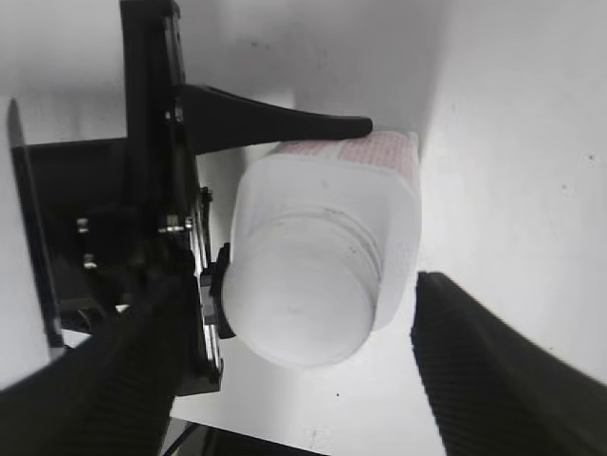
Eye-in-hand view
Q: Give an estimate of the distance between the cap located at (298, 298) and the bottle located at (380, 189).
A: About 4 centimetres apart.
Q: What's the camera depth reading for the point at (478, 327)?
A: That's 9 centimetres.
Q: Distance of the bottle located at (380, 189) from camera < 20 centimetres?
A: Yes.
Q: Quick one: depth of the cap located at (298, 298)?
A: It's 11 centimetres away.
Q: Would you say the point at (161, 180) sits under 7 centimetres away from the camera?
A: No.
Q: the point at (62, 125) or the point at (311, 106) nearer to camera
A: Looks like the point at (311, 106).
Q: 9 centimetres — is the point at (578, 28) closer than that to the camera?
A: No.
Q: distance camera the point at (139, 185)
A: 15 centimetres, roughly.
